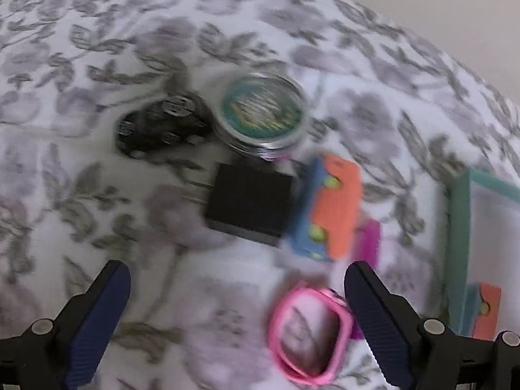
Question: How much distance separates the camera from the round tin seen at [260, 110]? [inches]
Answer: around 8 inches

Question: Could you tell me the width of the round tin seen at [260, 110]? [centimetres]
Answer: around 6 centimetres

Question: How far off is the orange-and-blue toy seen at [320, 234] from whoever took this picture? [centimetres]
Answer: around 18 centimetres

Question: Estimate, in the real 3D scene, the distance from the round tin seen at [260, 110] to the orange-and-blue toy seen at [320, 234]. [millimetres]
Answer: around 92 millimetres

